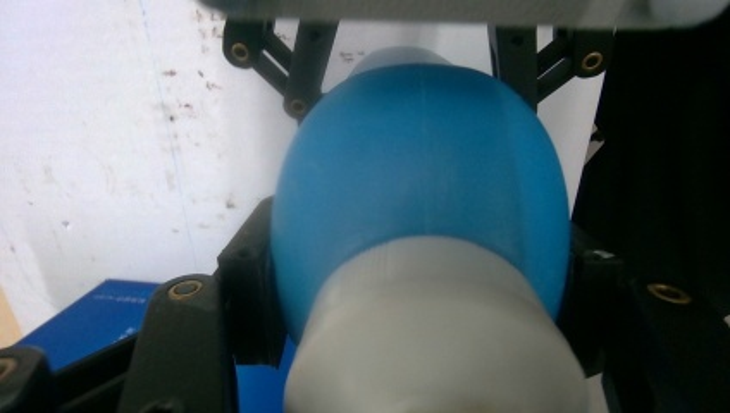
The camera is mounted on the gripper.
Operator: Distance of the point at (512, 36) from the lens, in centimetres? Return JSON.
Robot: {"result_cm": 8.4}
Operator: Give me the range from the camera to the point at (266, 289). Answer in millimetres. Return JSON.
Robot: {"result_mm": 79}
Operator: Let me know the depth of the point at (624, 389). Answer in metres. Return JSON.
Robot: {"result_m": 0.068}
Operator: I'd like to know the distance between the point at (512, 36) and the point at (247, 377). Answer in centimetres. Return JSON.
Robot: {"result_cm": 25.1}
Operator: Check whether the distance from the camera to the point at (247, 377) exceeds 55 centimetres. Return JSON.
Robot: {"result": false}
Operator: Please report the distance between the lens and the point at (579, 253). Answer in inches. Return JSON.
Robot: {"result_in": 3.1}
